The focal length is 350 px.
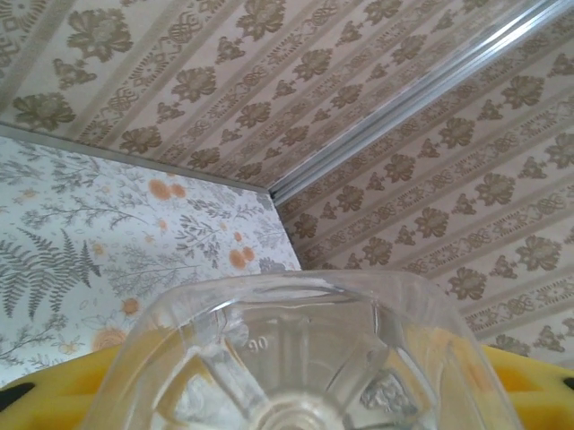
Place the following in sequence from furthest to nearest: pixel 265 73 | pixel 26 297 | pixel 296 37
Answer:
pixel 265 73 → pixel 296 37 → pixel 26 297

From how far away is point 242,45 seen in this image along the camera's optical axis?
0.477 metres

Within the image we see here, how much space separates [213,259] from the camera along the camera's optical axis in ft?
1.923

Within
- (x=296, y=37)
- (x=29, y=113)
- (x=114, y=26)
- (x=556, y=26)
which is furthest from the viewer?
(x=556, y=26)

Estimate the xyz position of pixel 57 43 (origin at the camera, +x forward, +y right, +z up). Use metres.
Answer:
(0.375, -0.252, 0.187)

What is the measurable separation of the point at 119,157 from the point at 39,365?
324mm

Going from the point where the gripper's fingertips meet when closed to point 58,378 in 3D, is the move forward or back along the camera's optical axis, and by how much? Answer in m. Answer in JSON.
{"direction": "back", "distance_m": 0.028}

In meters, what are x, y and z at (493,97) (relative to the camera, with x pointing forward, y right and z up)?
(0.694, 0.408, 0.238)

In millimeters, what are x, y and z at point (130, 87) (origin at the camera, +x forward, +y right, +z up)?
(464, -213, 172)

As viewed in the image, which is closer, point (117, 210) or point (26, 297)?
point (26, 297)

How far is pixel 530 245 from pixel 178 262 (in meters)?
0.622

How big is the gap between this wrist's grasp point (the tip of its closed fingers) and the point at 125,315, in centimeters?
38.4

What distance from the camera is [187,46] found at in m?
0.443

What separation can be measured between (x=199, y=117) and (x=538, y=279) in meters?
0.663

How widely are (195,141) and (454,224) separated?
535 mm

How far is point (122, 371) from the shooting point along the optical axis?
2.74 inches

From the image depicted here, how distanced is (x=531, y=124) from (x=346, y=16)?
0.421 meters

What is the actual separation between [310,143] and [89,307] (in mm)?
566

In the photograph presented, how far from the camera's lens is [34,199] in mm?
397

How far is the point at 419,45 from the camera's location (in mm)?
633

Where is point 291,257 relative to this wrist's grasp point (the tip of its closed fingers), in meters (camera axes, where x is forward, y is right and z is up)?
(0.702, 0.002, -0.061)

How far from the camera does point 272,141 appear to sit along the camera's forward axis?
728mm

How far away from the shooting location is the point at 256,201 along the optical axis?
0.804 meters

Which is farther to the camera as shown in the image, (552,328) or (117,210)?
(552,328)

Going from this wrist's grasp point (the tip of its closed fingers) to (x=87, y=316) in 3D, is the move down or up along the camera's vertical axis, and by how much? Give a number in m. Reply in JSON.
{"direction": "down", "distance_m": 0.076}

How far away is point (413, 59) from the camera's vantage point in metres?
0.667

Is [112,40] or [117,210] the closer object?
[112,40]
